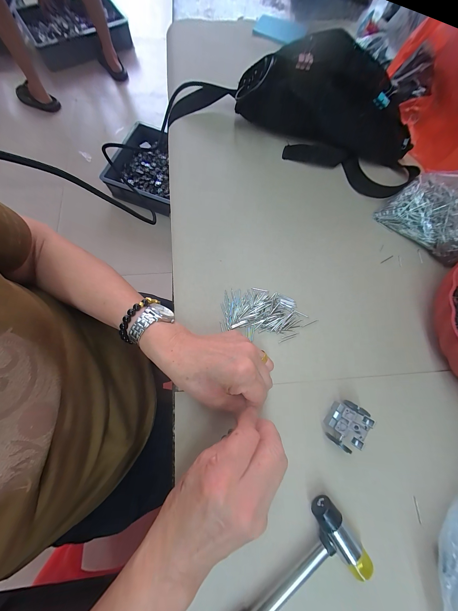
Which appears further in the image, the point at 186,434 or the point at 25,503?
the point at 186,434

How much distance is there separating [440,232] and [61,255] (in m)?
0.497

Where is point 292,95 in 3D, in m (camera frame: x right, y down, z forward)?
(0.090, -0.297, 0.301)

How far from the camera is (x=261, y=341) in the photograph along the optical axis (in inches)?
10.66

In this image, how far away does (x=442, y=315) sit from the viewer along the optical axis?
0.838 ft

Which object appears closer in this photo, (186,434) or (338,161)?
(186,434)

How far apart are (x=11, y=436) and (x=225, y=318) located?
0.695ft

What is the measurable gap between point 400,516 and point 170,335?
0.317 m

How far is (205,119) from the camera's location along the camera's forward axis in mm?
364

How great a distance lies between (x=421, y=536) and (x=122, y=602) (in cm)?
29.0

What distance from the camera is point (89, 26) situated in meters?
1.156

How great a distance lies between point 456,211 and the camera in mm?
293

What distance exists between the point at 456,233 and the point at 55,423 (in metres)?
0.522

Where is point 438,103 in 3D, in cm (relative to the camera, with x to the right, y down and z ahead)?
(34.6, -33.3, 35.0)

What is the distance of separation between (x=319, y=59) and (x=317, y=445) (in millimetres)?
496

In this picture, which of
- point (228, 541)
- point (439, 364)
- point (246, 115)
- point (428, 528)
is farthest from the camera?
point (246, 115)

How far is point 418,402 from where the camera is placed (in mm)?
263

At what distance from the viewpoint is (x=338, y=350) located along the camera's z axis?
10.74 inches

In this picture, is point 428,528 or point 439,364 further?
point 439,364

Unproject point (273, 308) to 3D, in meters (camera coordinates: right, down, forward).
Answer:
(0.058, 0.004, 0.278)

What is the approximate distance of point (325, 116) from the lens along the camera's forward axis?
0.353 m

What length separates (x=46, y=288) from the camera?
0.257m

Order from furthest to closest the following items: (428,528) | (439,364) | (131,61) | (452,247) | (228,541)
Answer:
(131,61), (452,247), (439,364), (428,528), (228,541)
